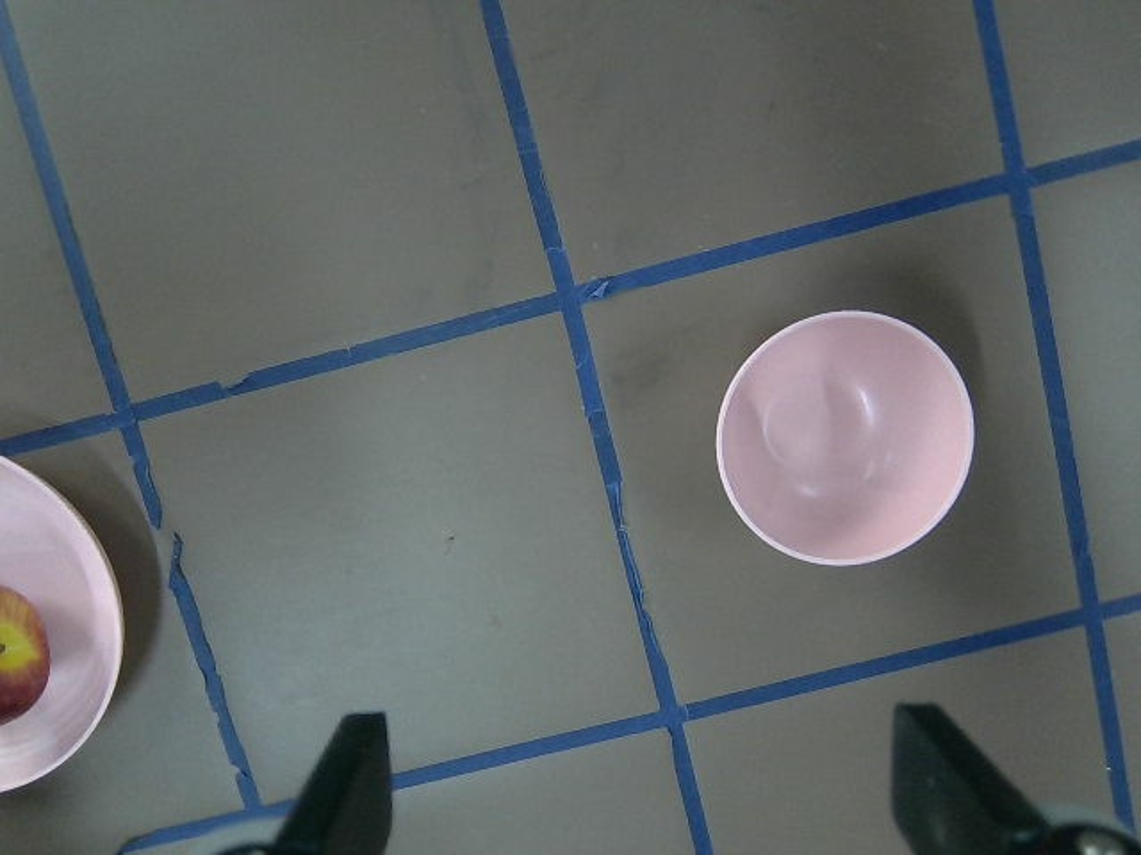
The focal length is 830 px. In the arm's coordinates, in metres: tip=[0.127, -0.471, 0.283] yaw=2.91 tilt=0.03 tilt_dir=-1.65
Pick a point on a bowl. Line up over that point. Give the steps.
Bowl: at (845, 423)
Going straight down, the gripper lands at: (604, 498)
Gap right in the picture ≈ 0.125 m
Gap up in the picture ≈ 0.039 m
Picture right, in the arm's axes = (cos(yaw), sin(yaw)) = (cos(2.91), sin(2.91)) = (-0.973, 0.230)
Picture up, in the arm's axes = (-sin(yaw), cos(yaw)) = (-0.230, -0.973)
Move = gap right × picture right + gap up × picture up = 0.125 × (-0.973, 0.230) + 0.039 × (-0.230, -0.973) = (-0.131, -0.009) m
Goal = tip + move = (0.127, -0.471) + (-0.131, -0.009) = (-0.004, -0.480) m
Distance to move = √((-0.131)² + (-0.009)²) = 0.131 m
Already lined up (within 0.02 m)? 0.131 ≥ 0.02, so no
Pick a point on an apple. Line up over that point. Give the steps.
Apple: at (25, 658)
Going straight down, the gripper lands at: (604, 498)
Gap right in the picture ≈ -0.295 m
Gap up in the picture ≈ -0.071 m
Picture right, in the arm's axes = (cos(yaw), sin(yaw)) = (cos(2.91), sin(2.91)) = (-0.973, 0.230)
Picture up, in the arm's axes = (-sin(yaw), cos(yaw)) = (-0.230, -0.973)
Move = gap right × picture right + gap up × picture up = -0.295 × (-0.973, 0.230) + (-0.071) × (-0.230, -0.973) = (0.303, 0.001) m
Goal = tip + move = (0.127, -0.471) + (0.303, 0.001) = (0.430, -0.470) m
Distance to move = √(0.303² + 0.001²) = 0.303 m
Already lined up (within 0.02 m)? 0.303 ≥ 0.02, so no
